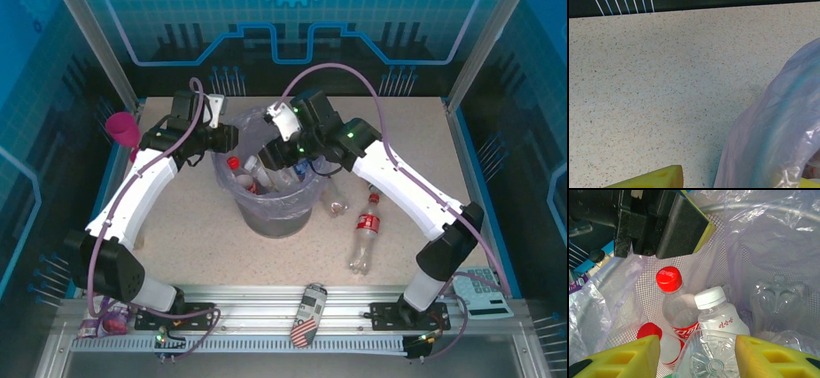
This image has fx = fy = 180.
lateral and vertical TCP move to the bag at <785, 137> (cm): right: 2.4; up: 3.5
